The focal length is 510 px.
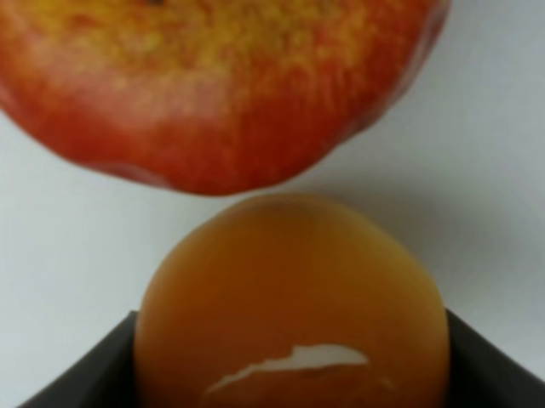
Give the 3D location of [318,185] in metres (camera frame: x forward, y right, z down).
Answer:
(0.125, 0.012, -0.005)

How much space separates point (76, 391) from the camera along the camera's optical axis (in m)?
0.09

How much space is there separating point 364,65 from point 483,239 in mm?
79

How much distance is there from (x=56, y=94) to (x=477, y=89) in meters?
0.09

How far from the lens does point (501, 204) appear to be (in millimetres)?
120

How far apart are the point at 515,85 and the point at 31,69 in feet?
0.32

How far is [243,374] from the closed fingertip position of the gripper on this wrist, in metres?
0.04

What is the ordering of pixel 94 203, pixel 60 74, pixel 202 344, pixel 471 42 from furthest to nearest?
pixel 94 203 > pixel 471 42 > pixel 202 344 > pixel 60 74

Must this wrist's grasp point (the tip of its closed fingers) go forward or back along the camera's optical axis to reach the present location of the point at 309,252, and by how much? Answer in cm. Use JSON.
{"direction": "back", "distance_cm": 3.1}

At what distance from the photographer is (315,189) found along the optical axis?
0.412 feet

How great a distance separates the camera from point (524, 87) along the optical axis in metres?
0.11

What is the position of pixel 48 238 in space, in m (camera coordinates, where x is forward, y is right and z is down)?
(0.141, -0.061, 0.008)

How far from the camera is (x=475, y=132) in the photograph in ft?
0.38

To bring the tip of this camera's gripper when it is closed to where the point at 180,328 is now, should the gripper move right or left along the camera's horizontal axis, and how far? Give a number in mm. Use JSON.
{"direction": "left", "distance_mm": 20}

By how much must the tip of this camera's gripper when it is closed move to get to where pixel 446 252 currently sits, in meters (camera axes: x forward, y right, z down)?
(0.005, 0.038, -0.020)

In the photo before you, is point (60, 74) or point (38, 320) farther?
point (38, 320)

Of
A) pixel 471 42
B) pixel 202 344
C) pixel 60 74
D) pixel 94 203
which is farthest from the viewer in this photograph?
pixel 94 203

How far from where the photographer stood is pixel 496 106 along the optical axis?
0.373 feet

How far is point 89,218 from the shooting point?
0.14m

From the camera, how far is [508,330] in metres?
0.10

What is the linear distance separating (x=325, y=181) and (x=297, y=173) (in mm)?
59

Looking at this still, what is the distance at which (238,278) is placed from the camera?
87 mm

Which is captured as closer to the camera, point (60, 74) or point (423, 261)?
point (60, 74)

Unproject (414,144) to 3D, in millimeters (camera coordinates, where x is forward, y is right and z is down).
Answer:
(119, 33, -15)

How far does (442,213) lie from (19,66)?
95 millimetres

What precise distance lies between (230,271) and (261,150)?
0.03m
